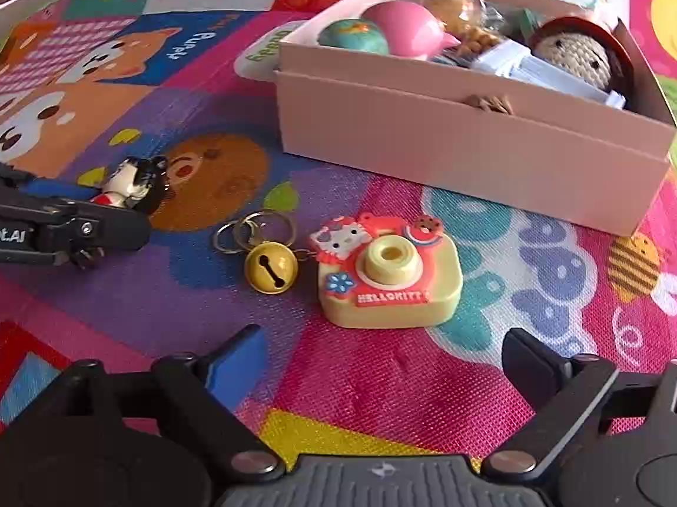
Question: Is the gold bell slimmer than 0.39 in?
Answer: no

Question: To get the pink open box at pixel [471, 139] over to the gold bell, would it have to go right or left in the image?
Answer: left

Question: To reach the gold bell, which vertical direction in the picture must the pink open box at pixel [471, 139] travel?
Answer: down

